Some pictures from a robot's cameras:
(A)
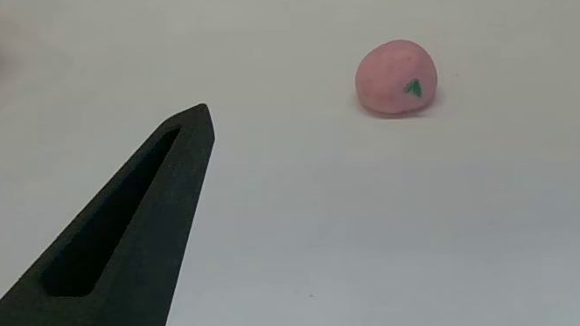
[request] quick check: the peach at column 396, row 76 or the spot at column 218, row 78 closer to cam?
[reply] the peach at column 396, row 76
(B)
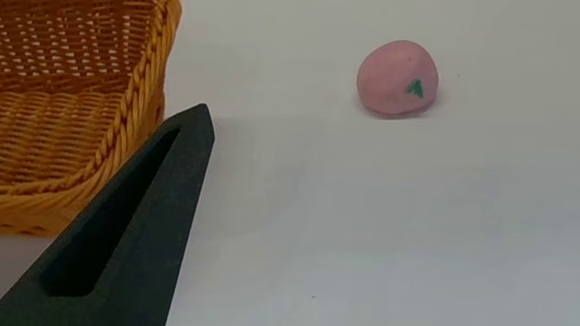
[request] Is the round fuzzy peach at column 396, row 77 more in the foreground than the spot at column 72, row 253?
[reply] nope
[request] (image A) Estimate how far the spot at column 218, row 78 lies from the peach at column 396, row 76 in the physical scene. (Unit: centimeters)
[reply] 16.3 centimeters
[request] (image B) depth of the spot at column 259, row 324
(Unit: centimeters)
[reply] 29.9 centimeters
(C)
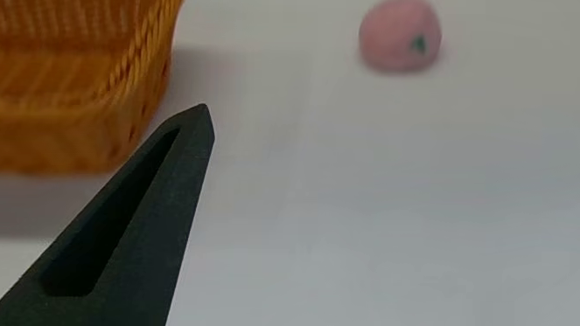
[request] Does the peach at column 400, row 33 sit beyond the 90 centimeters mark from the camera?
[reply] nope
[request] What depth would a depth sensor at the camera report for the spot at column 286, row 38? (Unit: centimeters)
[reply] 45.7 centimeters
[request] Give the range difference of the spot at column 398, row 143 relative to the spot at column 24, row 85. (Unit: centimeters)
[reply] -7.9 centimeters
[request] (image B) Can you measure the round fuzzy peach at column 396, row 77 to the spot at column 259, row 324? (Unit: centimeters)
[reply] 19.9 centimeters
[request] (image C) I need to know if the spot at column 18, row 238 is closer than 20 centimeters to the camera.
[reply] nope
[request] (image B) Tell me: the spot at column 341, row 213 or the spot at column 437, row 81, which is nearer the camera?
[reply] the spot at column 341, row 213
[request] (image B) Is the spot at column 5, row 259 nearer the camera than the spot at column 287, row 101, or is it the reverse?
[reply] the spot at column 5, row 259
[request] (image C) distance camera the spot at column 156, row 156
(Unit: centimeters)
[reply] 11.0 centimeters
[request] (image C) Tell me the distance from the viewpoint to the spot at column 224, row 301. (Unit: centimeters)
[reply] 29.2 centimeters
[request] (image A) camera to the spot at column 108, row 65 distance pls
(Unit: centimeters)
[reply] 52.8 centimeters
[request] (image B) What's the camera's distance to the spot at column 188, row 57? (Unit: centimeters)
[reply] 52.5 centimeters
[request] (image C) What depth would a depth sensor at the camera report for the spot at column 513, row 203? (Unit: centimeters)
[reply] 31.6 centimeters
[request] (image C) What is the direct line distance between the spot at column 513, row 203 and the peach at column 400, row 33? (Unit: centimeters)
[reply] 14.8 centimeters
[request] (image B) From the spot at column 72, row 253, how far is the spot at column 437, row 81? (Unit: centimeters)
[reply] 36.8 centimeters
